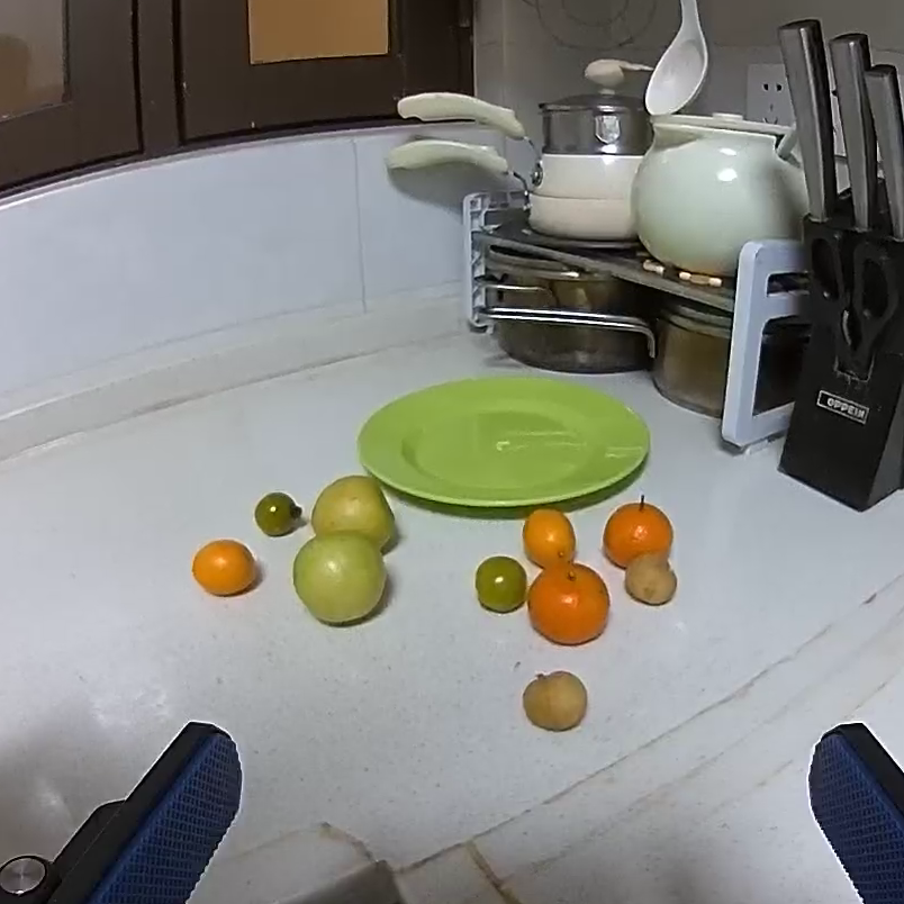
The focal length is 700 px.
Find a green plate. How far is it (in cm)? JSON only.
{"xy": [488, 440], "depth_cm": 55.6}
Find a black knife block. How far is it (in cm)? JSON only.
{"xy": [868, 430], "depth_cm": 44.6}
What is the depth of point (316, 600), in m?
0.355
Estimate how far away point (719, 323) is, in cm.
55.6
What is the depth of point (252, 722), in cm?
30.8
